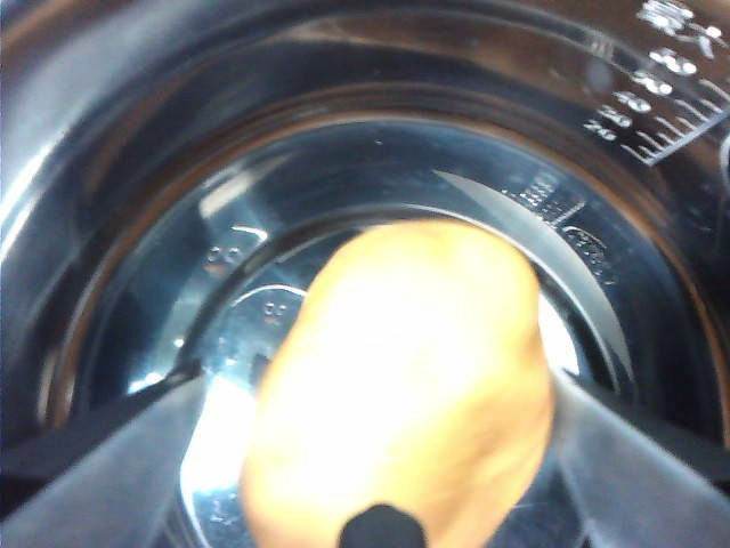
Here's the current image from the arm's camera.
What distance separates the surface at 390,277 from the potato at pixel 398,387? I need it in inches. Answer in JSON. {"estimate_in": 0.8}
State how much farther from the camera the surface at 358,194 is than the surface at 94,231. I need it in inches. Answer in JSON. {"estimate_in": 1.0}
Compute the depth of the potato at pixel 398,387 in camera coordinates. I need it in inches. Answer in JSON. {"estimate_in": 3.5}
